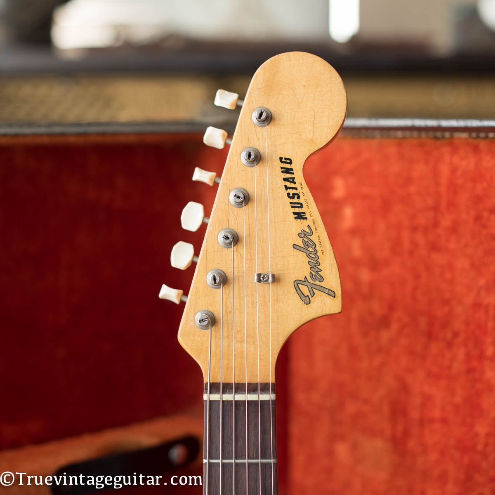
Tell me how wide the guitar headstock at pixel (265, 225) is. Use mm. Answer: 80
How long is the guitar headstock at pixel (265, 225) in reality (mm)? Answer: 189
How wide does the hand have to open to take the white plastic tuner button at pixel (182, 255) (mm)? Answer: 15
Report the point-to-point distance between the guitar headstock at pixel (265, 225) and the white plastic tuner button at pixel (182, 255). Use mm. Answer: 50
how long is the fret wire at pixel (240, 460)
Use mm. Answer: 42
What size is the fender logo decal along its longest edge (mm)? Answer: 44
